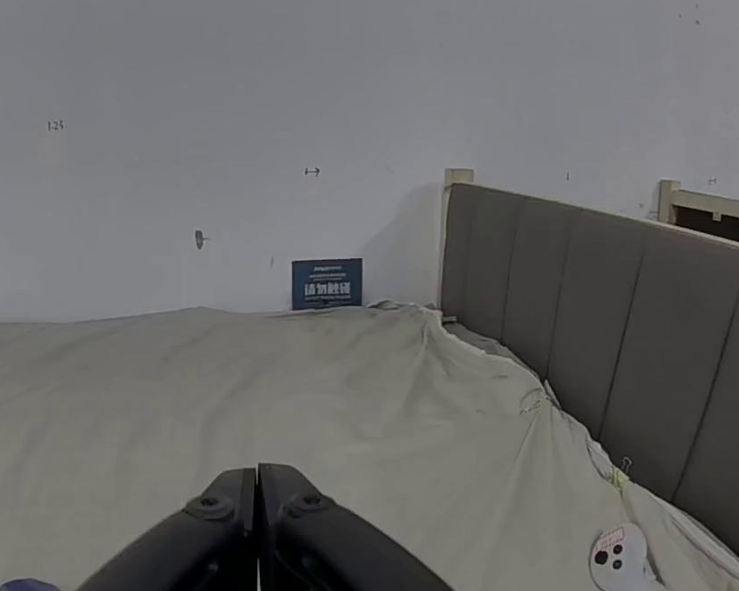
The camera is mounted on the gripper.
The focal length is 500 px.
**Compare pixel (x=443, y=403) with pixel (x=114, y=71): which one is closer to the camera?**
Pixel (x=443, y=403).

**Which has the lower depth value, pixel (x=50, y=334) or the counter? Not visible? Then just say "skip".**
skip

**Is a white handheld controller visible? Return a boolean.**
True

